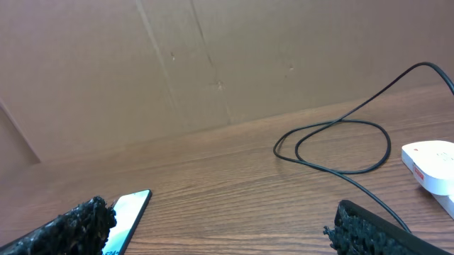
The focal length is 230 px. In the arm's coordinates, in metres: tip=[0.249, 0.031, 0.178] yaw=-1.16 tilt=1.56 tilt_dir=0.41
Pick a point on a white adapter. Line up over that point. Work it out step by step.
White adapter: at (428, 156)
Spot straight below the gripper: below the picture
Offset right in the picture: about 0.220 m
Offset up in the picture: about 0.174 m
Picture right, in the arm's axes = (cos(yaw), sin(yaw)) = (cos(-1.16), sin(-1.16)) = (0.399, -0.917)
Picture up, in the arm's axes = (-sin(yaw), cos(yaw)) = (0.917, 0.399)
Move = offset right * picture right + offset up * picture up = 0.220 * (0.399, -0.917) + 0.174 * (0.917, 0.399) = (0.247, -0.132) m
New position = tip + move = (0.249, 0.031) + (0.247, -0.132) = (0.496, -0.101) m
Length of the move = sqrt(0.247^2 + (-0.132)^2) = 0.280 m
Already lined up (within 0.02 m)? 0.280 >= 0.02, so no
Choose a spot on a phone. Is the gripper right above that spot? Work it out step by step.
Phone: at (131, 204)
Spot straight below the gripper: below the picture
Offset right in the picture: about -0.248 m
Offset up in the picture: about 0.269 m
Picture right, in the arm's axes = (cos(yaw), sin(yaw)) = (cos(-1.16), sin(-1.16)) = (0.399, -0.917)
Picture up, in the arm's axes = (-sin(yaw), cos(yaw)) = (0.917, 0.399)
Move = offset right * picture right + offset up * picture up = -0.248 * (0.399, -0.917) + 0.269 * (0.917, 0.399) = (0.148, 0.335) m
New position = tip + move = (0.249, 0.031) + (0.148, 0.335) = (0.397, 0.366) m
Length of the move = sqrt(0.148^2 + 0.335^2) = 0.366 m
Lined up (within 0.02 m)? 0.366 >= 0.02, so no
